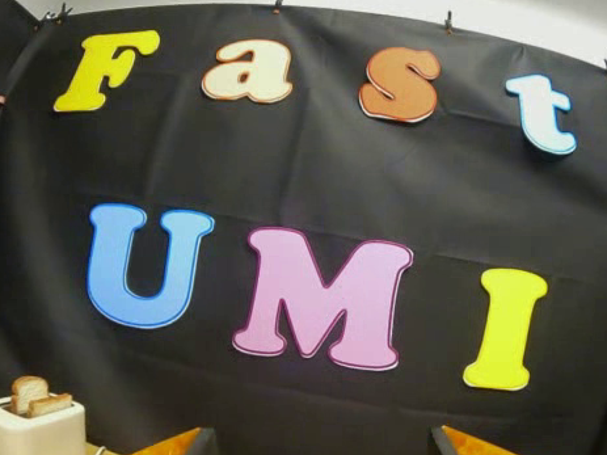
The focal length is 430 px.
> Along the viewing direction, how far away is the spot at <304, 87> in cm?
105.0 centimeters
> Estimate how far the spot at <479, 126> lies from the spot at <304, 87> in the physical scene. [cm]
45.1 centimeters
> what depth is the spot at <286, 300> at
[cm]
88.8 centimeters
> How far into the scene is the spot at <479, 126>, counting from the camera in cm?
98.0 centimeters
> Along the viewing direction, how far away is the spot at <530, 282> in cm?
84.7 centimeters
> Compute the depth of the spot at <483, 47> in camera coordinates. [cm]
106.4 centimeters
